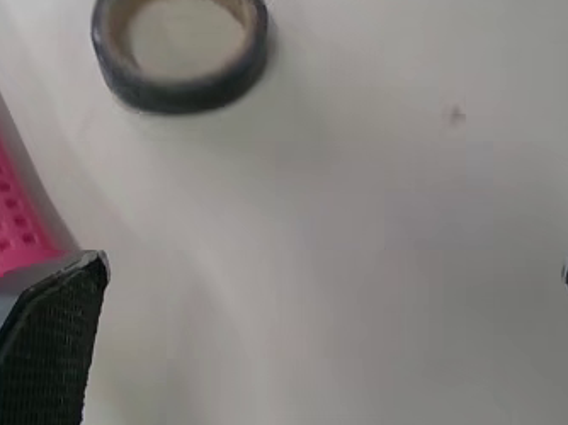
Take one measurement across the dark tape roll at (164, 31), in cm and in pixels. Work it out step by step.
True span ≈ 4.0 cm
Endpoints: (92, 31), (267, 31)
Apparent span = 267 - 92 = 175 px
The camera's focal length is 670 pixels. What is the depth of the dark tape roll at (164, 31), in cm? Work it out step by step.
Depth = focal length · true span / apparent span = 670 · 4.0 / 175 = 15.3 cm
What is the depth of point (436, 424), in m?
0.131
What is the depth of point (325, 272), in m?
0.143
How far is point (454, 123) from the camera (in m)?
0.158
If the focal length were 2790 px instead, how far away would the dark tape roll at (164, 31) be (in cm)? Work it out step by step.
Depth = focal length · true span / apparent span = 2790 · 4.0 / 175 = 63.8 cm
